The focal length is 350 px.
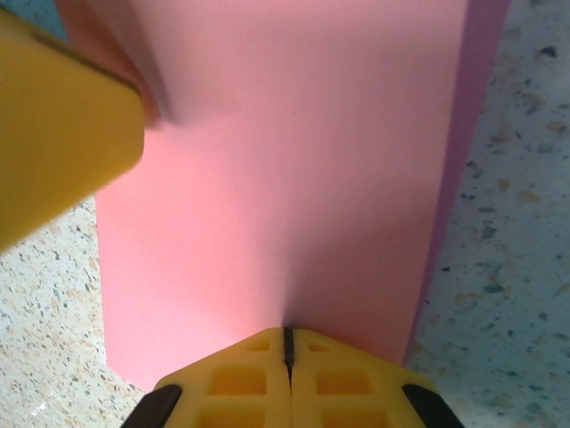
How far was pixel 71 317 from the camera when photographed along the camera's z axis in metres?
0.136

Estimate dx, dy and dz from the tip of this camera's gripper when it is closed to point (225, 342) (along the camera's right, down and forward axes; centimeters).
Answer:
(-1.9, 0.2, 0.9)

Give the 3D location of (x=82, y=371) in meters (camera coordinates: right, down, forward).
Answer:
(-0.086, 0.064, 0.145)

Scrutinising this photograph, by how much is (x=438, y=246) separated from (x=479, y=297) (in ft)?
0.043

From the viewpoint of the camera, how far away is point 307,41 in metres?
0.067

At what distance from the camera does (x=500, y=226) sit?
0.065 m

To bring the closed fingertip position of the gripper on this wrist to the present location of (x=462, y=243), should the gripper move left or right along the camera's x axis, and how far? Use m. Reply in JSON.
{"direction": "right", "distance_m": 0.034}

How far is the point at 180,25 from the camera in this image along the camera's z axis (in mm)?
77

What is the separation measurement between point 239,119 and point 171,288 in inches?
2.21

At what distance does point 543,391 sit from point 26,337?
193mm

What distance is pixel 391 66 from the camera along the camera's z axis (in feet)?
0.206

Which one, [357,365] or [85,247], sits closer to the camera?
[357,365]

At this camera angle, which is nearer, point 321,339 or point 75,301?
point 321,339

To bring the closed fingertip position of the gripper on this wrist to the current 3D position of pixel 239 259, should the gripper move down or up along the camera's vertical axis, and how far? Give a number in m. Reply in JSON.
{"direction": "up", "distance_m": 0.024}

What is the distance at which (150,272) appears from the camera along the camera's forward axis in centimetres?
10.7

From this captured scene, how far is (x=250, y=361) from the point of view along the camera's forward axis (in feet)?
0.236

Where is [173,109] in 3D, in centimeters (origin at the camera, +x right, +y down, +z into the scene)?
(-2.8, -2.7, 8.5)

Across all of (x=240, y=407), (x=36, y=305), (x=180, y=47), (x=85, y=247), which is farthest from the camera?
(x=36, y=305)

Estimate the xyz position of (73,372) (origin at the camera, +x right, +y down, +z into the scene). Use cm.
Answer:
(-9.1, 6.6, 14.8)

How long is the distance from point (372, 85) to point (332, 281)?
0.142ft

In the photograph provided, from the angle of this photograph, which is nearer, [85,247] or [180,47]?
[180,47]

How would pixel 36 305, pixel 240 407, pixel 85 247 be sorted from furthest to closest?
1. pixel 36 305
2. pixel 85 247
3. pixel 240 407

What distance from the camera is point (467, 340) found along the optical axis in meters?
0.074

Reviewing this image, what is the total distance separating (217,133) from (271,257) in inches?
1.28

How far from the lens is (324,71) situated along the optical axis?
0.068 meters

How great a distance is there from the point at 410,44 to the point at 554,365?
67 mm

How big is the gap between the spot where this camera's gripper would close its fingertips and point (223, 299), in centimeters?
2.3
